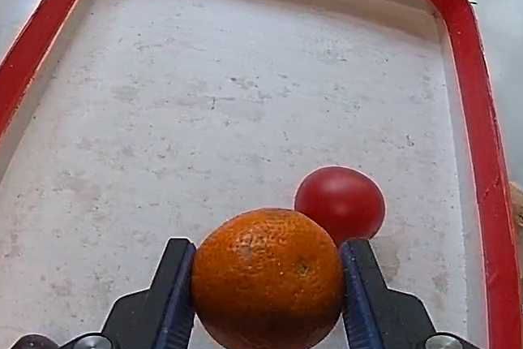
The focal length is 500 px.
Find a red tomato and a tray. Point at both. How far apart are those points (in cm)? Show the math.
Red tomato: at (333, 197), depth ≈ 16.9 cm
Tray: at (199, 62), depth ≈ 23.1 cm
Difference in the image plane ≈ 7.7 cm
Depth difference = 23.1 - 16.9 = 6.2 cm
Total distance = √(difference in the image plane² + depth difference²) = √(7.7² + 6.2²) = 9.9 cm
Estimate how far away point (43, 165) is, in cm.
18.6
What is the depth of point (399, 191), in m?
0.206
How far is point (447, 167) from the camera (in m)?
0.219
